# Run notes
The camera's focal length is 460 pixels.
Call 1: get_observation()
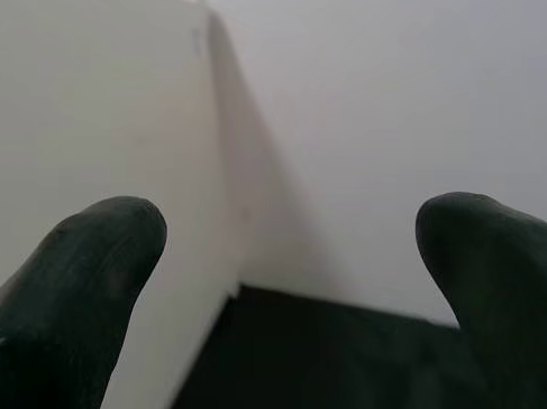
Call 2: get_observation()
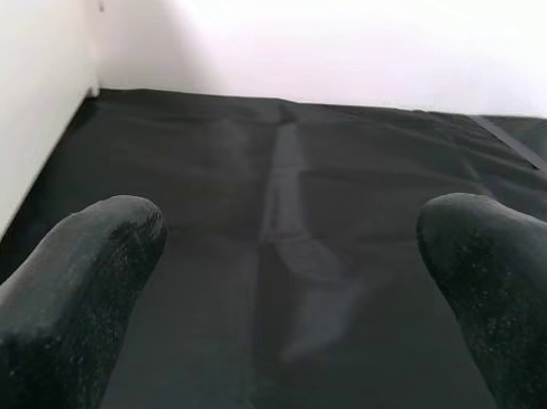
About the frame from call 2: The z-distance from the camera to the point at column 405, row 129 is 563 millimeters.
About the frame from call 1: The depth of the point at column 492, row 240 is 81 millimeters.
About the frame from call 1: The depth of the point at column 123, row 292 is 80 millimeters.
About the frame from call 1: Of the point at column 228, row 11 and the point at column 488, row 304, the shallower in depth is the point at column 488, row 304.
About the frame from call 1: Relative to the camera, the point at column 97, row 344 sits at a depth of 69 millimeters.
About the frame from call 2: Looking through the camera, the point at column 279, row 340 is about 245 millimeters away.
